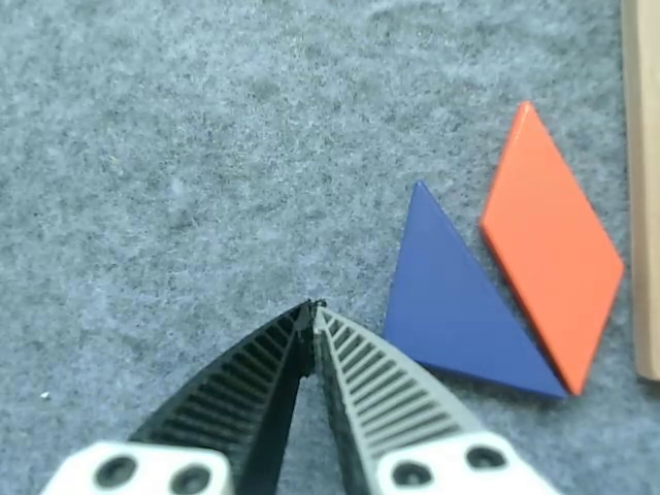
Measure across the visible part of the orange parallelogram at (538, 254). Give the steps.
Real size ≈ 2.5 cm
Edges: (506, 273), (599, 221)
Size in pixels = sqrt((599 - 506)^2 + (273 - 221)^2) = 107 px
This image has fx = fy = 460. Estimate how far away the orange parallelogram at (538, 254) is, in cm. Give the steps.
Depth = focal length * real size / size in pixels = 460 * 2.5 / 107 = 10.7 cm
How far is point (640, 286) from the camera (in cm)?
11.5
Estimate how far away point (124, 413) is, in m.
0.14
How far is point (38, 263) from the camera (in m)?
0.14
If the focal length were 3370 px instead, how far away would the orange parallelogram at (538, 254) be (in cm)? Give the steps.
Depth = focal length * real size / size in pixels = 3370 * 2.5 / 107 = 78.7 cm
